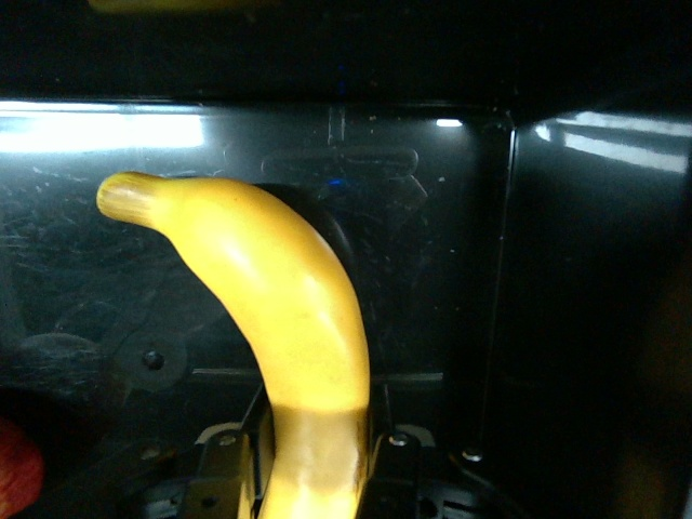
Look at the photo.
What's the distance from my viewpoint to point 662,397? approximately 9.6 cm
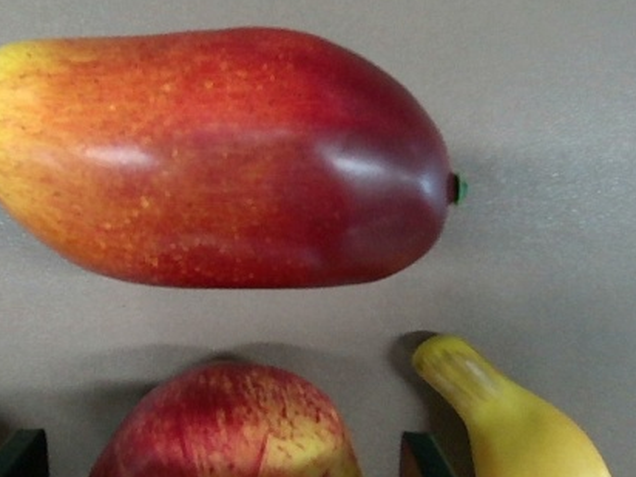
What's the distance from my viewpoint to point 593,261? approximately 20.6 cm
